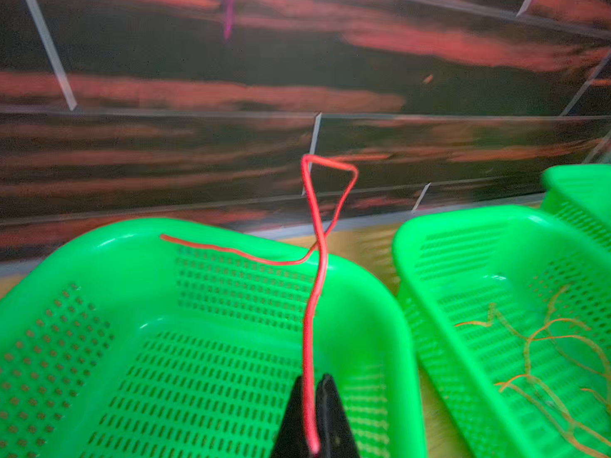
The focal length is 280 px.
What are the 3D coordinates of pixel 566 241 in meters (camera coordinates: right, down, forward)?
(0.304, 0.014, 0.321)

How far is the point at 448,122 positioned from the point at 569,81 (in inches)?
8.02

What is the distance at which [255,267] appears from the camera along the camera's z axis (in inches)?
10.05

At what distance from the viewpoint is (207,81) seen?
0.25 m

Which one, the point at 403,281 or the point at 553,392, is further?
the point at 553,392

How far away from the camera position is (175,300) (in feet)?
0.92

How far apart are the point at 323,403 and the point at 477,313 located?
1.070 feet

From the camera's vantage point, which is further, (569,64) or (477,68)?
(569,64)

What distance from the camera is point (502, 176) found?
0.51 meters

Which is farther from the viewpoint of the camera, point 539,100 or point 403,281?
point 539,100

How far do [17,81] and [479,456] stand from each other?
1.465 feet

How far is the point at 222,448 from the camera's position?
8.39 inches

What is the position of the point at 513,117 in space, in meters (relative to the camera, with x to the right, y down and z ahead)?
(0.311, -0.156, 0.414)

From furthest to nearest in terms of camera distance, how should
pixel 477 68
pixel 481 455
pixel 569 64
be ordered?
pixel 569 64 → pixel 477 68 → pixel 481 455

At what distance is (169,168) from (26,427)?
0.696 ft

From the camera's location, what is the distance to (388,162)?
39.2 centimetres

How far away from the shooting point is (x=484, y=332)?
31.5cm

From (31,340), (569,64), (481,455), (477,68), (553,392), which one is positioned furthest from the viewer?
(569,64)

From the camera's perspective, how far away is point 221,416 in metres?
0.23

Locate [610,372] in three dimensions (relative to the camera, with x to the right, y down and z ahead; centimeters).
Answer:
(31.9, 14.1, 28.6)

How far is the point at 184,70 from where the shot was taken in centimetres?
24.1

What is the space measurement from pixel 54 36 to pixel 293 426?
28.0 cm

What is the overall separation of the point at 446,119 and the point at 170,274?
378mm
